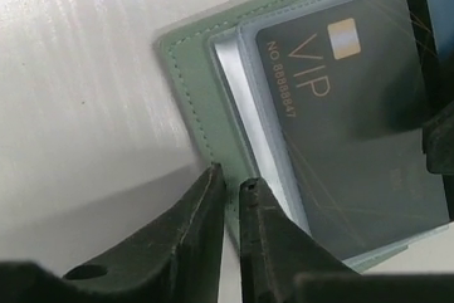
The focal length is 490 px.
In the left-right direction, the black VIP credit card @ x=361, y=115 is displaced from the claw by 0.04 m to the right.
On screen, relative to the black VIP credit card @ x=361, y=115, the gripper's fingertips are lower.
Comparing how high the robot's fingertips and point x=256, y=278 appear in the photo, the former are higher.
